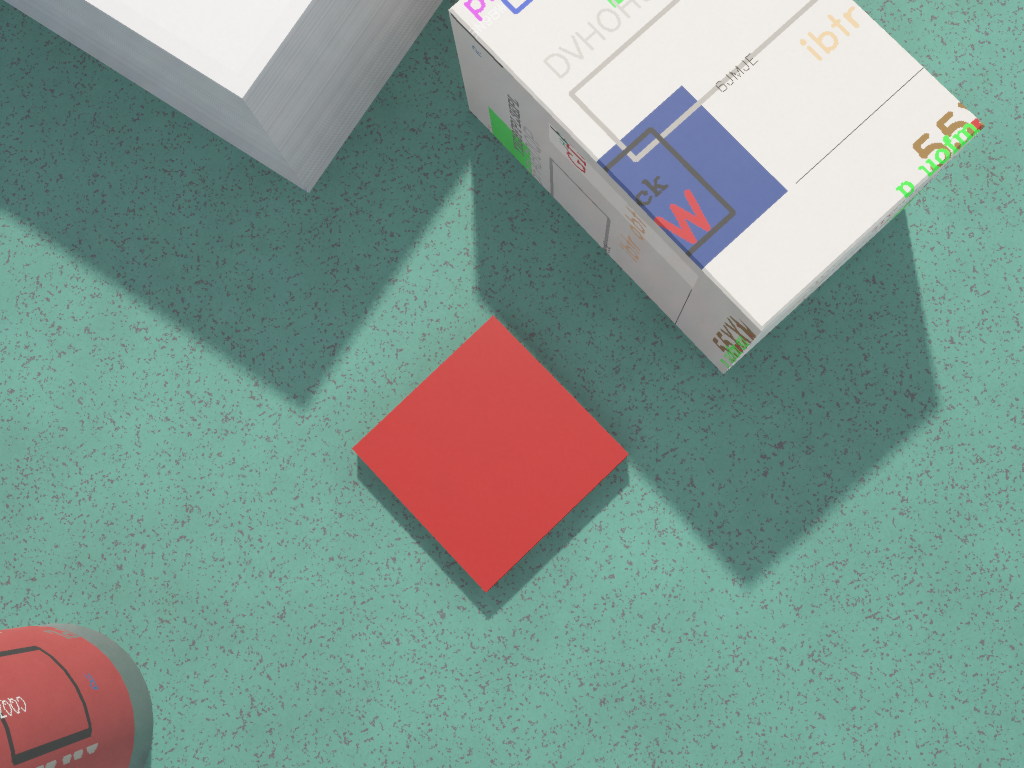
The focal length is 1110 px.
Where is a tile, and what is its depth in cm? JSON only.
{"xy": [490, 453], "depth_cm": 33.2}
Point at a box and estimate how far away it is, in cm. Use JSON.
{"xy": [713, 140], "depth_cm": 28.3}
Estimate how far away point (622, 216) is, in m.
0.302
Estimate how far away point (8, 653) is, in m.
0.278
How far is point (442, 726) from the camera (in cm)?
33.0
